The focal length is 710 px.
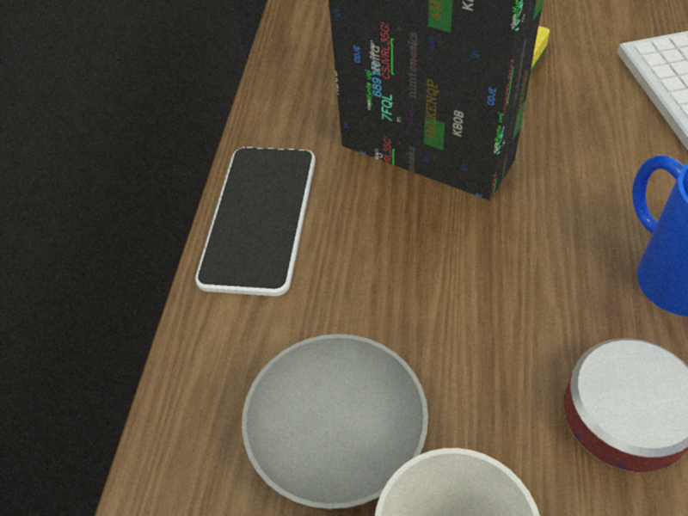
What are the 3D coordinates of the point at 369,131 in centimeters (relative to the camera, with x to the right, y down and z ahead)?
(2.3, -11.3, 63.1)

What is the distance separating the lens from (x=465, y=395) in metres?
0.507

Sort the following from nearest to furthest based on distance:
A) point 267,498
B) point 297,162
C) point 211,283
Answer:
point 267,498 < point 211,283 < point 297,162

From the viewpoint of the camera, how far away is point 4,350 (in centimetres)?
81.1

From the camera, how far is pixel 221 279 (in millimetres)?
573

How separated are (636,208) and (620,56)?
23.3 cm

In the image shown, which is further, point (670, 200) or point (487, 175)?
point (487, 175)

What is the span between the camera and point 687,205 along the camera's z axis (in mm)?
465

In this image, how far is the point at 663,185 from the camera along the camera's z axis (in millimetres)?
613

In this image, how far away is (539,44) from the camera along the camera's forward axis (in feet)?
2.299

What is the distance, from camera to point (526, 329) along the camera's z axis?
536mm

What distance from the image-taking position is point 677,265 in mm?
501

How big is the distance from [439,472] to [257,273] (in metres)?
0.234

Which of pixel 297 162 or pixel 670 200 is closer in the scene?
pixel 670 200

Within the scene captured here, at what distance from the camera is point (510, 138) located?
59.1cm

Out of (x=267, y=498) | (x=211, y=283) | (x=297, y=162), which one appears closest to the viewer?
(x=267, y=498)

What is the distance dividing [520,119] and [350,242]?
17.7cm

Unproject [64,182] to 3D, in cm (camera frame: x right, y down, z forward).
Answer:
(-36.0, -9.7, 91.6)

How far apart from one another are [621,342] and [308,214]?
10.85 inches

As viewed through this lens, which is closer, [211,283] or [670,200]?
[670,200]

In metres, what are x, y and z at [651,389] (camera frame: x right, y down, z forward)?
(0.201, 0.086, 0.463)

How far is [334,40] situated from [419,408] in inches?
11.75

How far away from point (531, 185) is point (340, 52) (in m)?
0.201
